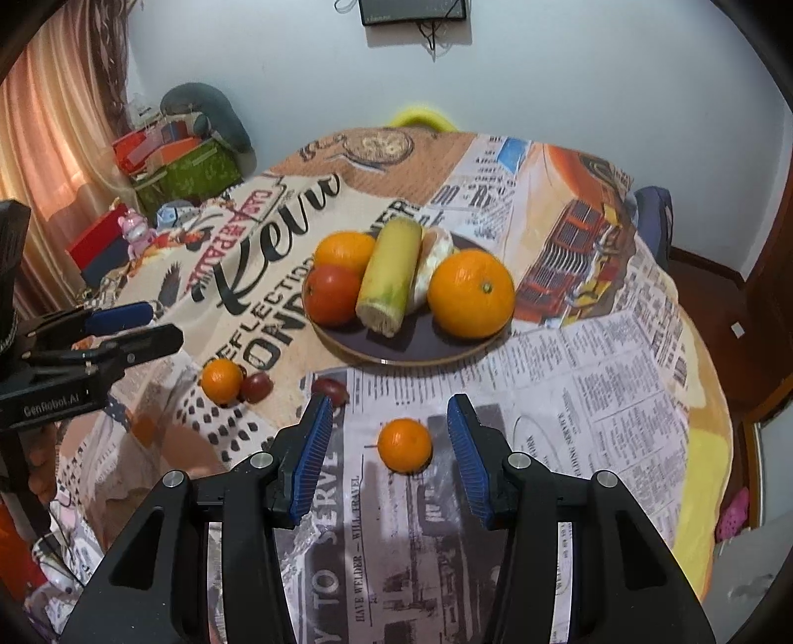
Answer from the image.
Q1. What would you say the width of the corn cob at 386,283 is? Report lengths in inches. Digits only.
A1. 1.4

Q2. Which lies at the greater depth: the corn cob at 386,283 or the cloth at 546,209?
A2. cloth

